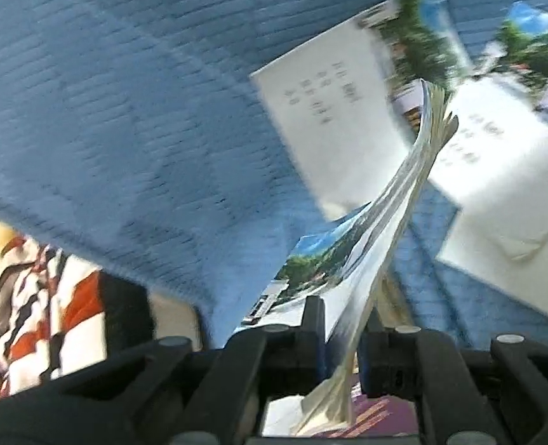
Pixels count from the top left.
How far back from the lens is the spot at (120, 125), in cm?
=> 46.5 cm
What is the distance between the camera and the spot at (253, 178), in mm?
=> 536 mm
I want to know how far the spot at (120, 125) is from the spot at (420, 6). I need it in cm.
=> 31.5 cm
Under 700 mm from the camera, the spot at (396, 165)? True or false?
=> true
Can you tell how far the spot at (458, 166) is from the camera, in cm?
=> 37.5 cm
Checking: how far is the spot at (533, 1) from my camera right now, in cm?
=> 34.4 cm
